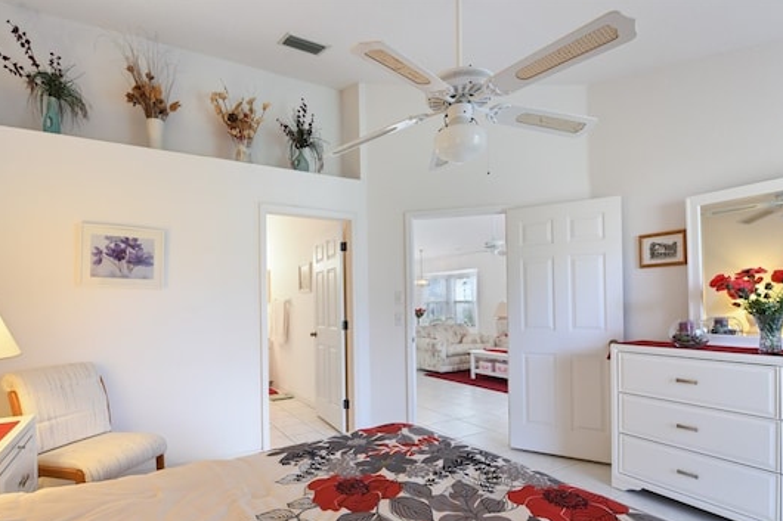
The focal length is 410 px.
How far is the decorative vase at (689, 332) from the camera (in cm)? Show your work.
Opposite edges: (670, 337), (708, 337)
Physical span ≈ 23.3 cm
Apparent span = 708 - 670 = 38 px
Depth = focal length × physical span / apparent span = 410 × 23.3 / 38 = 251.4 cm
